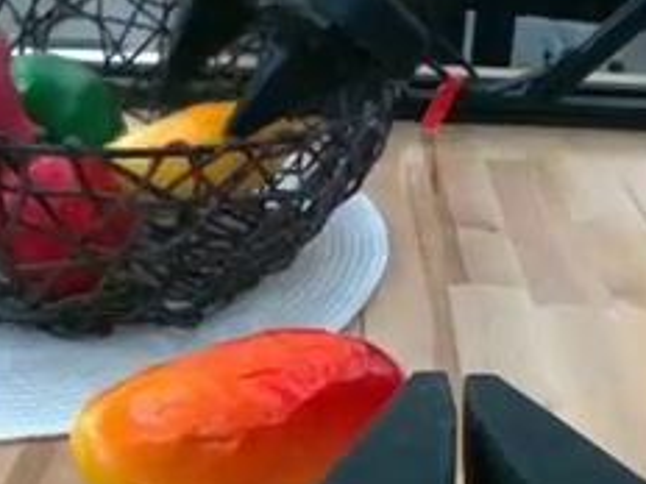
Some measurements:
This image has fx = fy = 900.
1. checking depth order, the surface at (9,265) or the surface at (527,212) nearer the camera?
That's the surface at (9,265).
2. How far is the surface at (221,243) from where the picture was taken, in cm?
About 40.5 centimeters from the camera.
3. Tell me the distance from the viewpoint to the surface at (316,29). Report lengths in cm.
That's 42.6 centimeters.
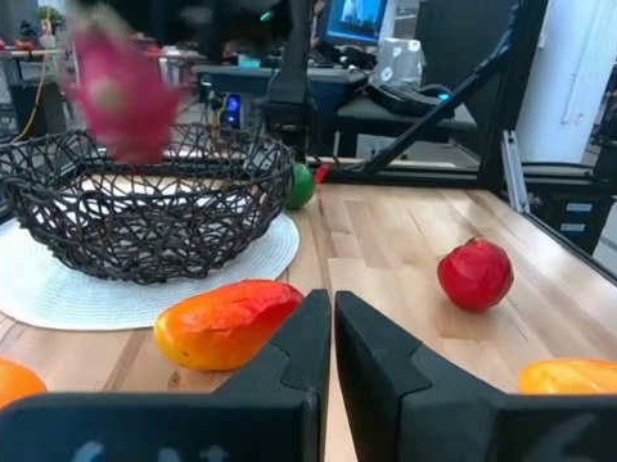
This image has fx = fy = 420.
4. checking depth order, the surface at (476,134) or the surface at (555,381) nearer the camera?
That's the surface at (555,381).
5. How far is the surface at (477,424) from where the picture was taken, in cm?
About 3.9 centimeters from the camera.
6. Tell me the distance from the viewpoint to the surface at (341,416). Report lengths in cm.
That's 30.3 centimeters.
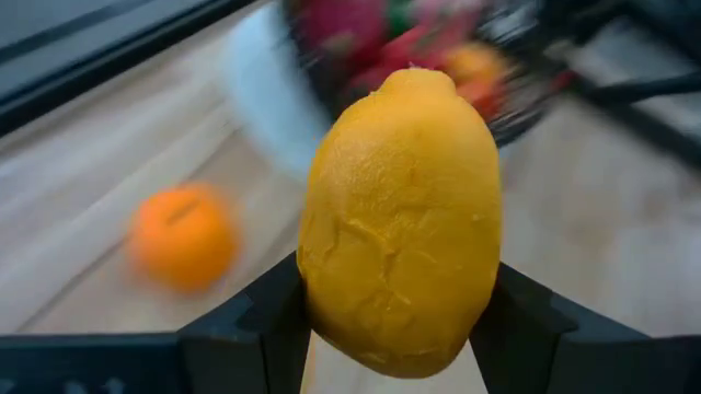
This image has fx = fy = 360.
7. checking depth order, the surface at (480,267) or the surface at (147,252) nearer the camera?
That's the surface at (480,267).
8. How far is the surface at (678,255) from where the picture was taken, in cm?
About 46.1 centimeters from the camera.
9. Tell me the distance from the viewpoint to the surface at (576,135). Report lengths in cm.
That's 54.4 centimeters.
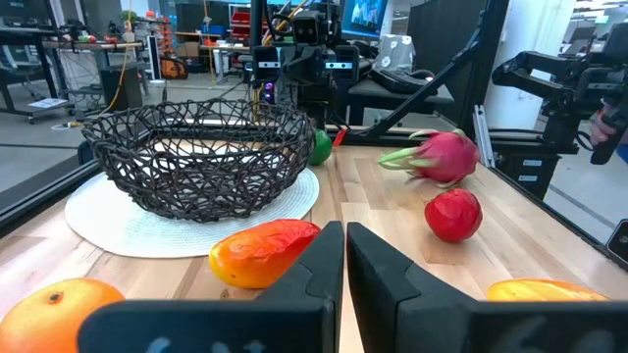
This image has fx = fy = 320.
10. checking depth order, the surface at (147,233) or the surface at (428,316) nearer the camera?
That's the surface at (428,316).
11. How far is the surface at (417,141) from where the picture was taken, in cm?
About 72.6 centimeters from the camera.
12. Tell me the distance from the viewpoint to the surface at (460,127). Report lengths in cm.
That's 76.1 centimeters.
